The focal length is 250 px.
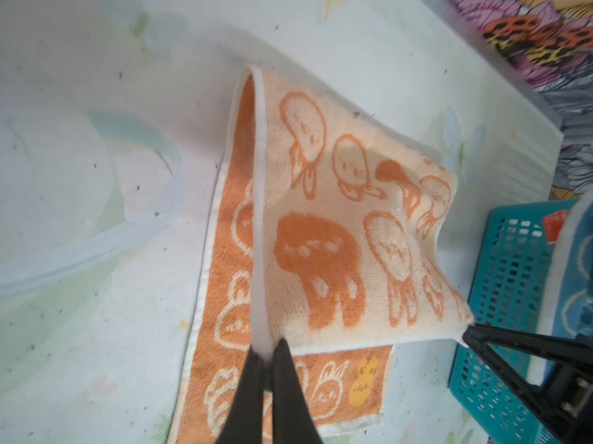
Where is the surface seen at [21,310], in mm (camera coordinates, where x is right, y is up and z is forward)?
(-155, -47, 126)

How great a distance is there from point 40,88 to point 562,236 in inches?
18.56

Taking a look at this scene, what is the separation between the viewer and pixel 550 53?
1.264 ft

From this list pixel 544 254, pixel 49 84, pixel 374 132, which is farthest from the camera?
pixel 544 254

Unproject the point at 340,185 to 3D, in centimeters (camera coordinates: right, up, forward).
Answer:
(3.3, 2.7, 19.9)

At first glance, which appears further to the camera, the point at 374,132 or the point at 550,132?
the point at 550,132

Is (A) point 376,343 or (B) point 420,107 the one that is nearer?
(A) point 376,343

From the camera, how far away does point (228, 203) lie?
0.18 m

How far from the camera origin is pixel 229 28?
0.16 metres

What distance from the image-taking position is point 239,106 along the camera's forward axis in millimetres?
173

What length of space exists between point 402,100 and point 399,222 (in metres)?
0.13

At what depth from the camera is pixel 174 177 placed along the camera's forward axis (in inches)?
6.26

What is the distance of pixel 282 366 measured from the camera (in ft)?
0.26

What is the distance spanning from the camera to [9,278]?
0.395ft

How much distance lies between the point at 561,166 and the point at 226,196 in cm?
73.6

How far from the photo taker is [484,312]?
1.291 ft

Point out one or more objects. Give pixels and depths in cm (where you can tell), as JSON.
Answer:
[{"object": "pale peach underside", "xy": [345, 230]}, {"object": "teal basket", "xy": [507, 269], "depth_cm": 37.7}]

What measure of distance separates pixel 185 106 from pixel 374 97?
0.18 metres
